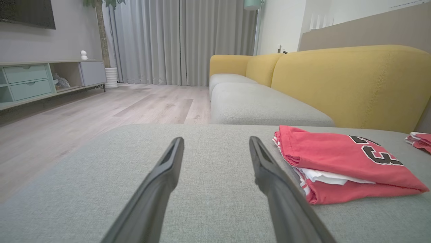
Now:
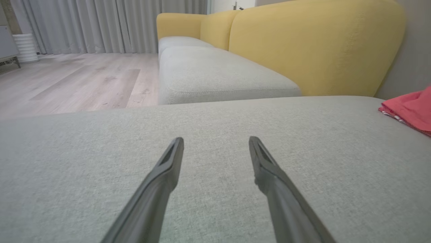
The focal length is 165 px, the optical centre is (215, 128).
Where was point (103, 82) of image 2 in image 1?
[165, 107]
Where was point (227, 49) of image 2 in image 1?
[270, 86]
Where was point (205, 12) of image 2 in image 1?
[252, 54]
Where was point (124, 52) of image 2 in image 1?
[181, 84]
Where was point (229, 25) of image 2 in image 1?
[273, 65]
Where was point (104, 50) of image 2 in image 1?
[165, 82]
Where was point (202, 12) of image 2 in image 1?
[249, 54]
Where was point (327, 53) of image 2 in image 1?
[358, 93]
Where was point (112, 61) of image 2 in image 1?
[171, 92]
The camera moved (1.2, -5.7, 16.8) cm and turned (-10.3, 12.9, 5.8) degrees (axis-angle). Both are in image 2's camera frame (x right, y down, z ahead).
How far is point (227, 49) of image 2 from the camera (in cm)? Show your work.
Same point in image 1: (270, 86)
Lens distortion: small
With the camera's turn undone = (270, 86) rotated by (10.3, -12.9, -5.8) degrees = (227, 52)
Parallax in y = 52 - 49 = 3 px, too small to triangulate
Estimated depth ≈ 152.2 cm
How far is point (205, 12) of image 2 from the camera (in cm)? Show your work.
Same point in image 1: (252, 54)
Lens distortion: small
With the camera's turn undone = (252, 54) rotated by (10.3, -12.9, -5.8) degrees = (206, 15)
Parallax in y = 15 - 12 = 3 px, too small to triangulate
Estimated depth ≈ 313.4 cm
